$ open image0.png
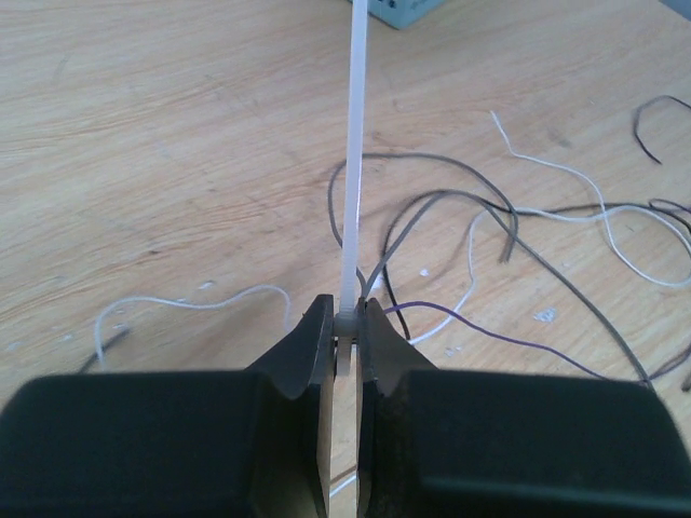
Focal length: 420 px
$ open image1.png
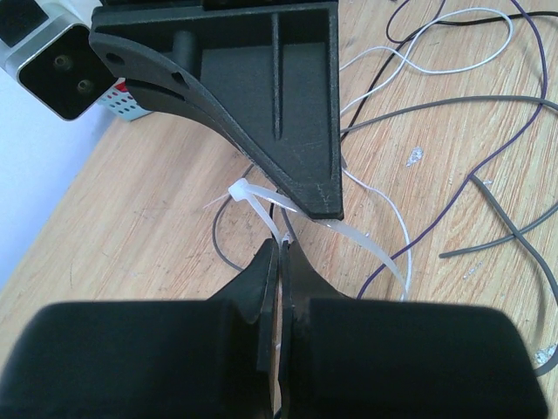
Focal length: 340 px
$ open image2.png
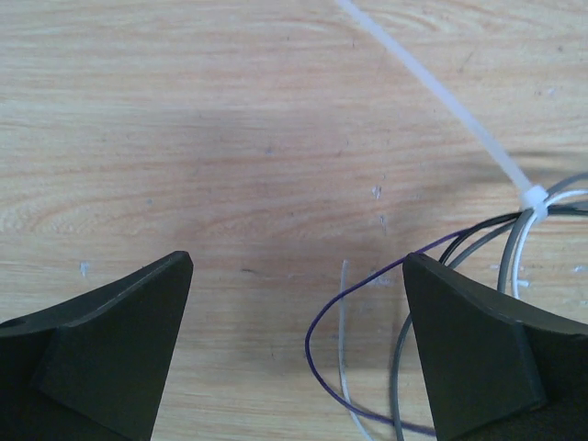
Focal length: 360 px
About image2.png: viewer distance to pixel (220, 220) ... 0.18 meters.
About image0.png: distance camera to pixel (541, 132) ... 0.37 meters.
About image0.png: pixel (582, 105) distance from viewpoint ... 0.39 meters.
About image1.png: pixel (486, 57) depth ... 0.26 meters.
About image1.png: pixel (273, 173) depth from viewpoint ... 0.13 meters.
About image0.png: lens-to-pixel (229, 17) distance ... 0.39 meters.
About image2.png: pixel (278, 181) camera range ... 0.18 meters.
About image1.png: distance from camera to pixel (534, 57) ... 0.24 meters.
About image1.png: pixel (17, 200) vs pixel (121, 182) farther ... Pixel (17, 200).
